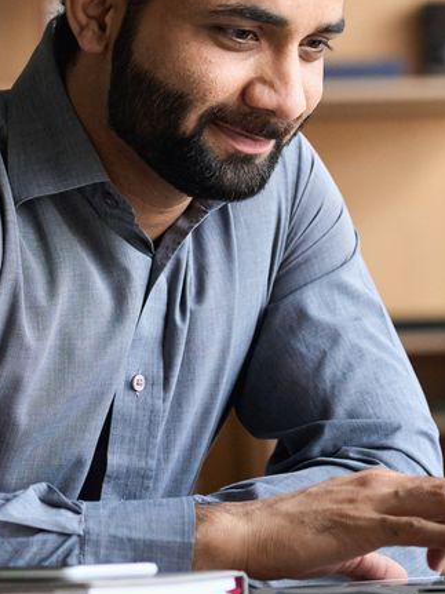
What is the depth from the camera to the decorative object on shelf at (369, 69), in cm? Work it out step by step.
Edge pixels: (324, 71), (405, 67)
Physical size across the view ≈ 18.8 cm
Size in the image = √((405 − 324)² + (71 − 67)²) = 81 px
Focal length ≈ 1640 px
Depth = focal length × physical size ÷ size in the image = 1640 × 18.8 ÷ 81 = 380.6 cm
